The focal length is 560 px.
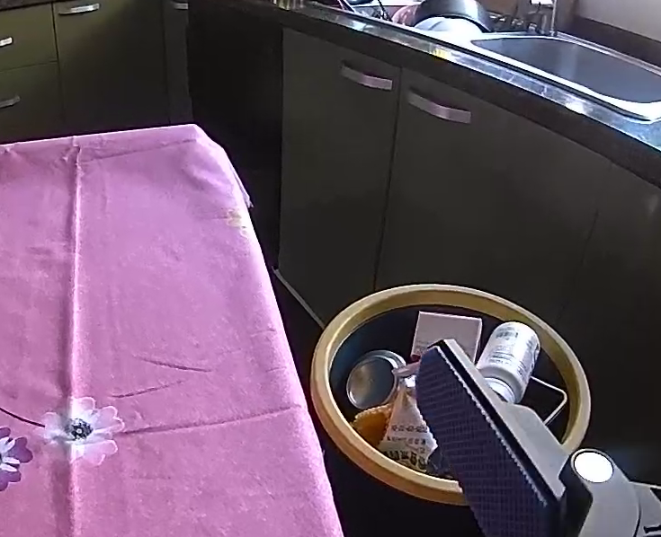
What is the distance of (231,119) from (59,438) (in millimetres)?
1345

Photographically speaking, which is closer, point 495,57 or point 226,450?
point 226,450

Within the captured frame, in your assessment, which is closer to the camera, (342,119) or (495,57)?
(495,57)

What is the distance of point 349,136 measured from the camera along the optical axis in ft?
3.439

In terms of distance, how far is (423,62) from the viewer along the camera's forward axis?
0.814 m

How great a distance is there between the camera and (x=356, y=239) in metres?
1.130

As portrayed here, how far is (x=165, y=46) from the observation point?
6.006ft

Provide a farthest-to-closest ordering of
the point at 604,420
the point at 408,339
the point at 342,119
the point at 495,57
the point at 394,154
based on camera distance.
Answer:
the point at 342,119 → the point at 394,154 → the point at 495,57 → the point at 604,420 → the point at 408,339

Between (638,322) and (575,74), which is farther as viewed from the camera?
(575,74)

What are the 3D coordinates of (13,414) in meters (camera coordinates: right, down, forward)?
(-0.187, 0.096, 0.291)

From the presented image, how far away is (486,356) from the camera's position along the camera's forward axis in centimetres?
42.7

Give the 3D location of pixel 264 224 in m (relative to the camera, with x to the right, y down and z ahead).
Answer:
(-0.179, -0.119, 1.507)

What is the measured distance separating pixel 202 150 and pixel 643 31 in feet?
3.196

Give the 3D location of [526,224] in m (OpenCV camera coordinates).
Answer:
(0.276, -0.052, 0.739)

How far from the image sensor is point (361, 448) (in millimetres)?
364

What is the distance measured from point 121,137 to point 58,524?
0.470 meters

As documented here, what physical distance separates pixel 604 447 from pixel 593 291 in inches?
8.77

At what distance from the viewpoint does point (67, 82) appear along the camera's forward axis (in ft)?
5.622

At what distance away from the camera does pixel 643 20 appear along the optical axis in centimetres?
95.9

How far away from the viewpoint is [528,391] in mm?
460

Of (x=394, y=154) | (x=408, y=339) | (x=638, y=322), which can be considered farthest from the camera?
(x=394, y=154)

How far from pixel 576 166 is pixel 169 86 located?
5.397 ft

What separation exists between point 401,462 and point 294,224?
1.024 m
